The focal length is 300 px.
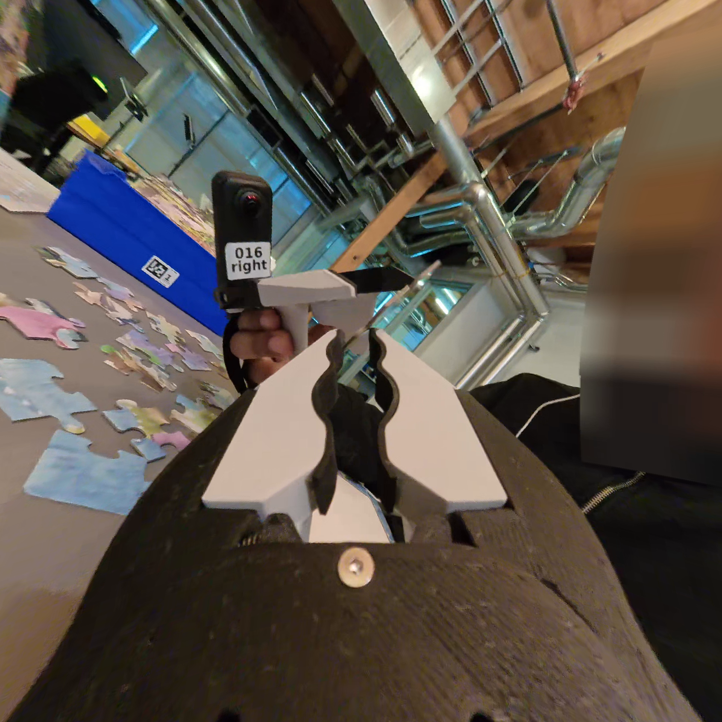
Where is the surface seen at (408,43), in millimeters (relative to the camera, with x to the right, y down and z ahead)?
(344, -2278, 2175)

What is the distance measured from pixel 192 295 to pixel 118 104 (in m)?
5.219

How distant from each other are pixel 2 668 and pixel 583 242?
141.30 inches

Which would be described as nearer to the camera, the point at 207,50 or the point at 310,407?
the point at 310,407

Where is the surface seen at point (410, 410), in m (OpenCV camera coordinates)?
(0.014, 0.014, 0.088)

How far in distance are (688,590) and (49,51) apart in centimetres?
607.5

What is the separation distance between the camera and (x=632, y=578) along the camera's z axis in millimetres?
237

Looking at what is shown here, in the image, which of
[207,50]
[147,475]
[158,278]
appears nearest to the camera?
[147,475]

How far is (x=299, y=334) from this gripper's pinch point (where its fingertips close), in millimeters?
48

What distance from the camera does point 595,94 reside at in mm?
2198

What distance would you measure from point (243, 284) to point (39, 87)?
220.4cm

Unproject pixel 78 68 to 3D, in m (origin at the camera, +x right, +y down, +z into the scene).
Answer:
(-1.326, -1.374, 1.423)

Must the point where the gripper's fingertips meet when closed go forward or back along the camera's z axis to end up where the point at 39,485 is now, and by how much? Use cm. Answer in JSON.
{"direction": "back", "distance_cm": 2.0}

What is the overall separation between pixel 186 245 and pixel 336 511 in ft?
1.427

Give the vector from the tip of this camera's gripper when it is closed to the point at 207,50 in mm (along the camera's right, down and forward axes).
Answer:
(-2297, -4609, 4365)

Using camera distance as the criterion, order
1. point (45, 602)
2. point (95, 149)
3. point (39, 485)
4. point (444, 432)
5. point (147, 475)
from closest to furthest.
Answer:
1. point (444, 432)
2. point (45, 602)
3. point (39, 485)
4. point (147, 475)
5. point (95, 149)

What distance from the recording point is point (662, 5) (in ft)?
5.632

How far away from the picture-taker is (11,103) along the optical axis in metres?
1.380

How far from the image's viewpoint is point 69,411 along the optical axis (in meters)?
0.177

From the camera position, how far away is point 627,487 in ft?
0.922

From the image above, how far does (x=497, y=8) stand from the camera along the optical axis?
2.199m

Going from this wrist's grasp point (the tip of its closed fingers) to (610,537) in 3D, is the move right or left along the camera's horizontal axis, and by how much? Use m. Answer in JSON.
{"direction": "right", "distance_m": 0.215}

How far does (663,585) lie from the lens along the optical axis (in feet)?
0.744

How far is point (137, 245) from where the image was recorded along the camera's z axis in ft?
1.450

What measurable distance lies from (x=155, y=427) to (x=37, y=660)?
0.142 m

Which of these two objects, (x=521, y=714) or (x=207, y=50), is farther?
(x=207, y=50)

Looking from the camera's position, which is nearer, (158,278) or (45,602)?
(45,602)
